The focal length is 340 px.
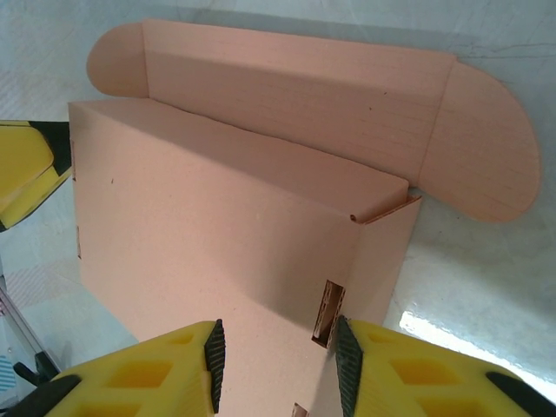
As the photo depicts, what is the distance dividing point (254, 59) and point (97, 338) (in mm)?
310

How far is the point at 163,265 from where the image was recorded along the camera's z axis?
0.13 meters

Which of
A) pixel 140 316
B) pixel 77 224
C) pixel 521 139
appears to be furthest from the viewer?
pixel 77 224

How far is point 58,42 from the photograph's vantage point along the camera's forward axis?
0.26 metres

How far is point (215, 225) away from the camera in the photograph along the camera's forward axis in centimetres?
10.5

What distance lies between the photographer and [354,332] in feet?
0.26

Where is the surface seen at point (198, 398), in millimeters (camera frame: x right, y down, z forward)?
(-15, 38, 69)

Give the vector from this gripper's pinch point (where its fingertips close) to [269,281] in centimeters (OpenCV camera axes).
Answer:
(-0.3, -1.5, 0.3)

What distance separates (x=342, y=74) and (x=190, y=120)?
0.221 feet

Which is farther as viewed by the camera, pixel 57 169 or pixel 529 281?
pixel 57 169

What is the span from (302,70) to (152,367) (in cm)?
10.2

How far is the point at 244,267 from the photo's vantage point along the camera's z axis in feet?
0.33

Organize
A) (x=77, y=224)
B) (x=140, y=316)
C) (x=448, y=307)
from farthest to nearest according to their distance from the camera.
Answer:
(x=77, y=224), (x=140, y=316), (x=448, y=307)

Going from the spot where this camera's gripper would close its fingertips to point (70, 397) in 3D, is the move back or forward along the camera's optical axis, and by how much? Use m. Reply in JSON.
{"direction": "back", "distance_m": 0.036}

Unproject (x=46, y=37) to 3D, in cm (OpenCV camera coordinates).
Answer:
(-18.1, -13.7, 26.9)

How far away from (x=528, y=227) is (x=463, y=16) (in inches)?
2.35

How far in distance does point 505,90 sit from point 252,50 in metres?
0.09

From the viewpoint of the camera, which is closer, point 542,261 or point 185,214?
point 542,261

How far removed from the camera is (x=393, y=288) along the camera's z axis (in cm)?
11.9

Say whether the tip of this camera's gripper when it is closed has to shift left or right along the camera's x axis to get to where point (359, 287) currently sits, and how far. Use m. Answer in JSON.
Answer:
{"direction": "right", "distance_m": 0.021}

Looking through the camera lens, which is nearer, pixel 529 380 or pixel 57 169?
pixel 529 380

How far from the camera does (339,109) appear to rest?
11.4cm

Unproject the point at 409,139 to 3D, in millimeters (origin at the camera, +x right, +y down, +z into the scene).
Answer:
(41, -21, 102)

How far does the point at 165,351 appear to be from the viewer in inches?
2.82

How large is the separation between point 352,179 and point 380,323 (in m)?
0.06

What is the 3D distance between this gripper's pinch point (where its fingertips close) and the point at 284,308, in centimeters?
0.8

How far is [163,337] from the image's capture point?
78 mm
